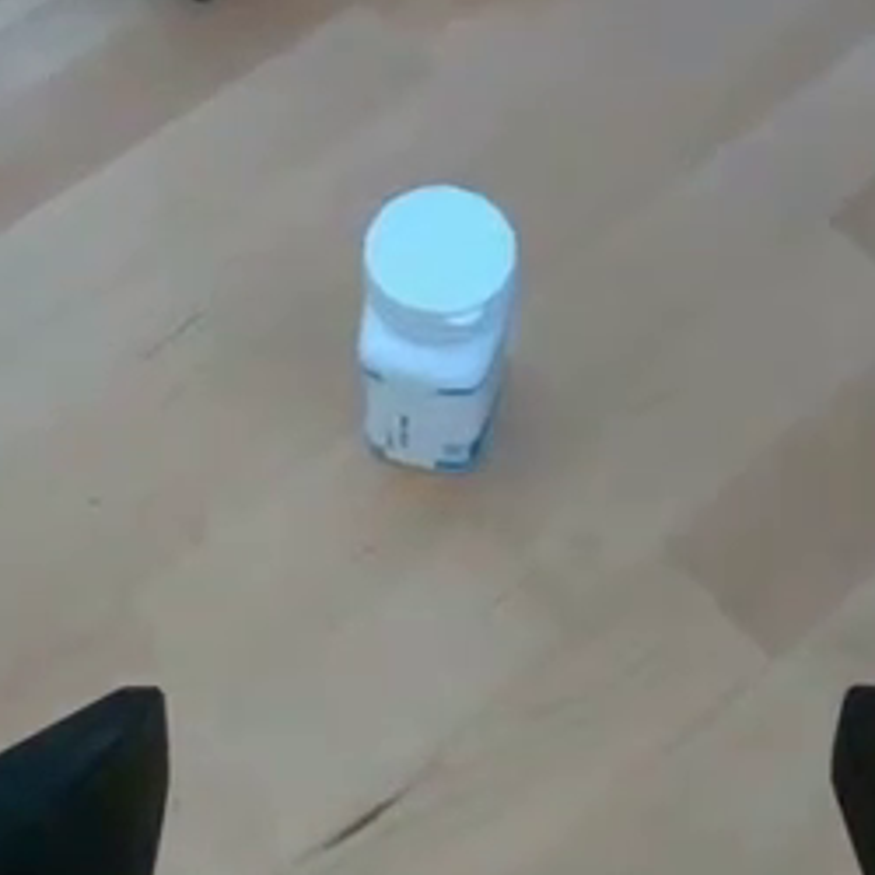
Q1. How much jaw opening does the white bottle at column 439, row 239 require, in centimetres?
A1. 4.1 cm or so.

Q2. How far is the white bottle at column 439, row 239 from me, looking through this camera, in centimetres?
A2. Depth: 29.5 cm.

